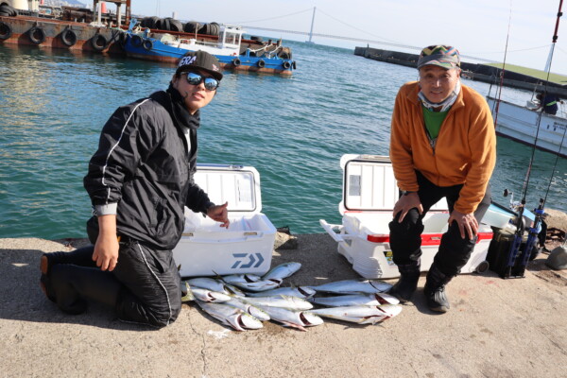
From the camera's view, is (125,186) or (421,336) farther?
(421,336)

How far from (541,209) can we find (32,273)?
190 inches

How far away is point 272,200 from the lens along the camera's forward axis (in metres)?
10.2

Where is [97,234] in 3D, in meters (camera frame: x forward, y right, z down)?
(2.76, -1.13, 0.28)

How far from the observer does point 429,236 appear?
4.14 meters

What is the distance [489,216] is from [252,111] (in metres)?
17.2

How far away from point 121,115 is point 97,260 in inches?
33.4

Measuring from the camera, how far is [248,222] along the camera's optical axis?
4352mm

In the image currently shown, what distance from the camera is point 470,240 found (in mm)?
3592

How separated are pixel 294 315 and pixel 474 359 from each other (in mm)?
1341

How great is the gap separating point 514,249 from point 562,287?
27.9 inches

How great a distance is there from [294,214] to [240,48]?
29.7m

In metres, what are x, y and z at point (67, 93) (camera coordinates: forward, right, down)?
(18.84, -8.99, -3.99)

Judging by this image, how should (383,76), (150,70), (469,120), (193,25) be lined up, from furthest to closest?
(383,76) → (193,25) → (150,70) → (469,120)

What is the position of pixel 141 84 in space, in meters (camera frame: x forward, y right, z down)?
(24.36, -7.65, -5.62)

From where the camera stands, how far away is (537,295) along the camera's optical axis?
4.31 m

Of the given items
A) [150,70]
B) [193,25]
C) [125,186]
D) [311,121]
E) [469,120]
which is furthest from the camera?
[193,25]

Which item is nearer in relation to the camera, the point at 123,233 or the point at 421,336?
the point at 123,233

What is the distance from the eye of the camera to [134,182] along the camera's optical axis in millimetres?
2779

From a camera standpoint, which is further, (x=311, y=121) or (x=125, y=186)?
(x=311, y=121)

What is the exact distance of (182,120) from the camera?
2.95m

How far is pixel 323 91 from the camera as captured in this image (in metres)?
31.1

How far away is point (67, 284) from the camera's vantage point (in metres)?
3.06
